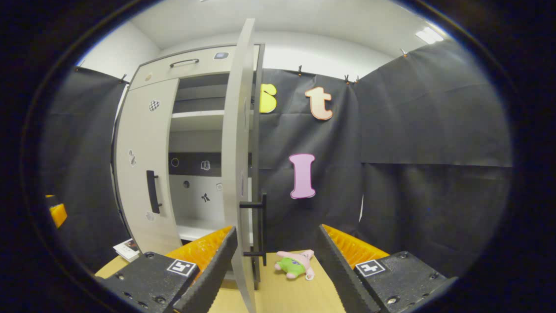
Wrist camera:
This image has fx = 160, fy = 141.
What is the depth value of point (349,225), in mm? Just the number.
963
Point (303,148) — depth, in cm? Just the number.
97.5
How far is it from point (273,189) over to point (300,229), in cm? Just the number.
36.7
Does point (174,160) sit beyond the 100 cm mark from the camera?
No
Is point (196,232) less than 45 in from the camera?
Yes
